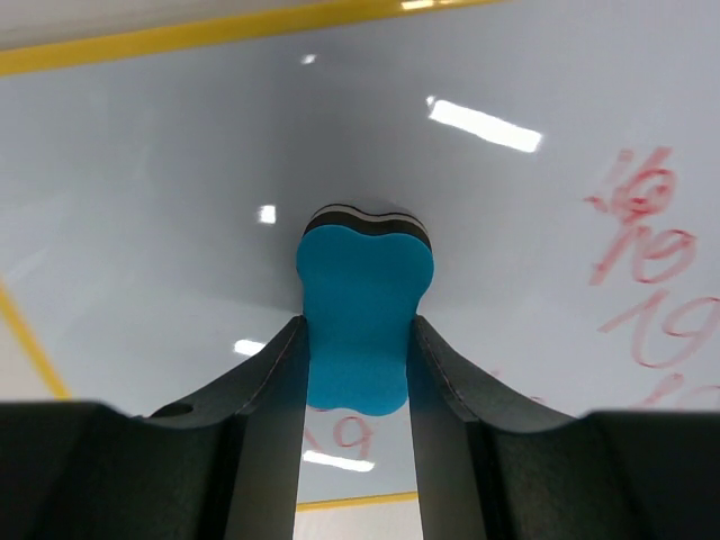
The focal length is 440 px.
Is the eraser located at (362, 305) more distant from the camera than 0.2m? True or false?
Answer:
false
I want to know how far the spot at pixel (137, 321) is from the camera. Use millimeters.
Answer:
approximately 166mm
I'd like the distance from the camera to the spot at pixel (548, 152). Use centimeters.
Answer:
approximately 13.9cm
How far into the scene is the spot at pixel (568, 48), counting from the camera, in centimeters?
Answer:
approximately 12.5cm
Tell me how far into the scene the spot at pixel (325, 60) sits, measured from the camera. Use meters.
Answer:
approximately 0.125m
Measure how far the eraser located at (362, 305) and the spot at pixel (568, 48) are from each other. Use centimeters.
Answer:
approximately 9.7cm
